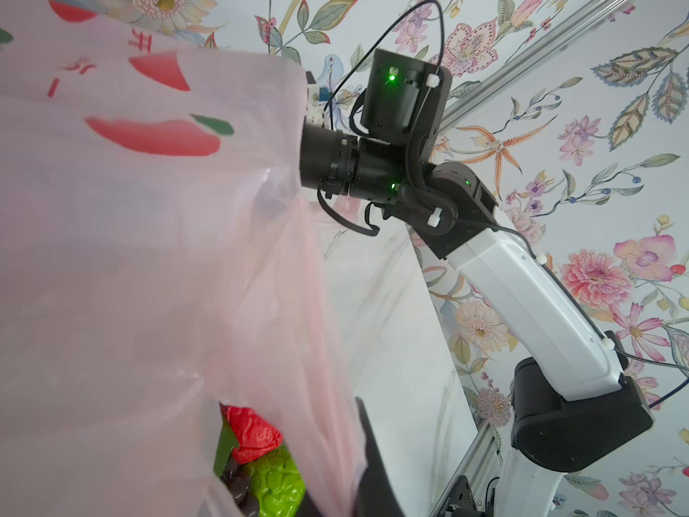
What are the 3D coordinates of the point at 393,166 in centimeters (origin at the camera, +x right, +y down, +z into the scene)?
(4.6, -8.0, 26.6)

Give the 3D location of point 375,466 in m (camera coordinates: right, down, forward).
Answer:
(0.007, 0.046, 0.069)

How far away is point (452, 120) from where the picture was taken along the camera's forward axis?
780 mm

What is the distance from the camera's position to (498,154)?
724 mm

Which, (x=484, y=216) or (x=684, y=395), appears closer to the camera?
(x=484, y=216)

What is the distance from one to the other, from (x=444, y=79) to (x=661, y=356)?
2.302 ft

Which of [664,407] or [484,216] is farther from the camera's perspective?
[664,407]

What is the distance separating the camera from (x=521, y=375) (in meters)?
0.336

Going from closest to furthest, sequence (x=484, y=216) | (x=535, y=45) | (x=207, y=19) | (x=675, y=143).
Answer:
(x=484, y=216)
(x=207, y=19)
(x=675, y=143)
(x=535, y=45)

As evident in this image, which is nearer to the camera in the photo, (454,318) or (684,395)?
(684,395)

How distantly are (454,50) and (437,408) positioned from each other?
709mm

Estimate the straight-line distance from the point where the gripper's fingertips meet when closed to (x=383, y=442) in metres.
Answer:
0.450

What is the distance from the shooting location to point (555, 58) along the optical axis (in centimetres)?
63.9

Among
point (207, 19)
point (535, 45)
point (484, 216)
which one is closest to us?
point (484, 216)

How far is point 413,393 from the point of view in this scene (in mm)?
578

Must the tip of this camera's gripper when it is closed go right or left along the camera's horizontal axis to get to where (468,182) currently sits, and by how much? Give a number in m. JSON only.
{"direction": "right", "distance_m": 0.113}

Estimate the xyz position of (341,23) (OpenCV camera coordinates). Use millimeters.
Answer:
(-5, -372, 483)

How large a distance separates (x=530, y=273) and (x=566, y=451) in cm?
16.7

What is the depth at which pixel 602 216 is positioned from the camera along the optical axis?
0.602 metres

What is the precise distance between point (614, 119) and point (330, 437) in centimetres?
81.7

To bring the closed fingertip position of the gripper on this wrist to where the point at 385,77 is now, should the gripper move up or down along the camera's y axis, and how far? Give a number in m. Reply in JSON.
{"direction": "up", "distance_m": 0.187}

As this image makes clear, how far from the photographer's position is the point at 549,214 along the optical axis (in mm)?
661

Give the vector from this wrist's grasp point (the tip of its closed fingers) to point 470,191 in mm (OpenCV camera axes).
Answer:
(110, -104, 155)

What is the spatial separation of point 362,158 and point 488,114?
64.4cm

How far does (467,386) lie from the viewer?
0.800 m

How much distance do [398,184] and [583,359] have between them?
0.216m

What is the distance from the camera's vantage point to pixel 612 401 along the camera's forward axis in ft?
0.802
